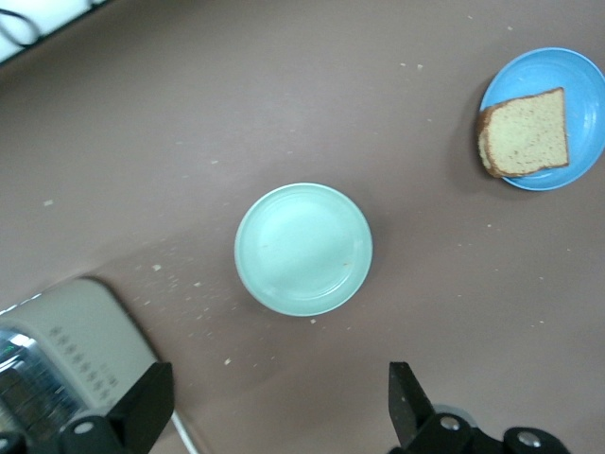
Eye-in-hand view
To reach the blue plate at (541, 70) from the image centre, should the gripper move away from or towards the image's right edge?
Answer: towards
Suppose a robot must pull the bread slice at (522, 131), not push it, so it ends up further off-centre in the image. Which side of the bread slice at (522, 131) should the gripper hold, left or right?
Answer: right
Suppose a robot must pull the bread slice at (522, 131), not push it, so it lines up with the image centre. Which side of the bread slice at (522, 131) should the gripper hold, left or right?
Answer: left
